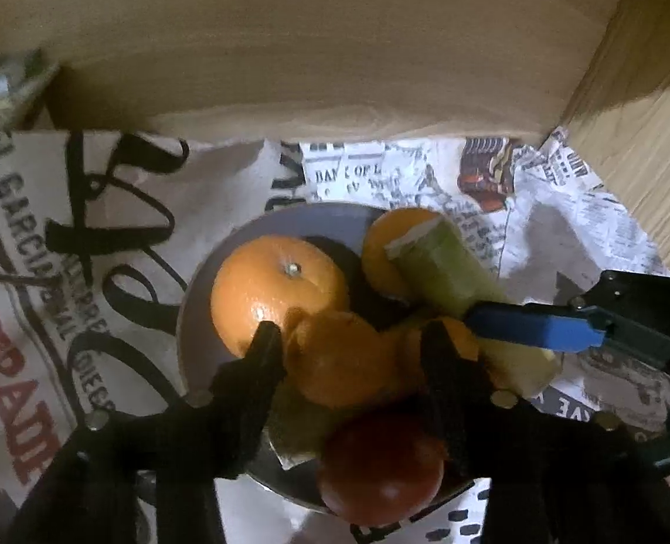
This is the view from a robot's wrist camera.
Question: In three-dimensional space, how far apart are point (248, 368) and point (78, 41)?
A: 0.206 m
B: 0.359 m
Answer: A: 0.206 m

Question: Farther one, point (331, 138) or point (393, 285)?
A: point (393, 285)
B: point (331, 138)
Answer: B: point (331, 138)

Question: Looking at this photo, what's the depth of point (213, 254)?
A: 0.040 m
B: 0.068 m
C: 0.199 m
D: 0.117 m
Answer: C: 0.199 m

